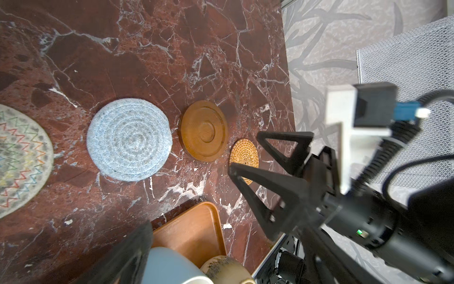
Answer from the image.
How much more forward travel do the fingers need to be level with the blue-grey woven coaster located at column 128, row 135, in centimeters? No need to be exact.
14 cm
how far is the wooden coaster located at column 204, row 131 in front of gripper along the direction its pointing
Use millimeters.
219 mm
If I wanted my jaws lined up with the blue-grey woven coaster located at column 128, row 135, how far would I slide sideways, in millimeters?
131 mm left
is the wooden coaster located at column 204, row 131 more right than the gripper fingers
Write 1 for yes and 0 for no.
0
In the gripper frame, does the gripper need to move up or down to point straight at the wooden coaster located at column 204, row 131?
down
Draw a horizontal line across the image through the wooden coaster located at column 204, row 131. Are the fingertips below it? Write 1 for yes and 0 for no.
1
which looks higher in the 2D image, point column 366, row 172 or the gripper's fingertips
point column 366, row 172
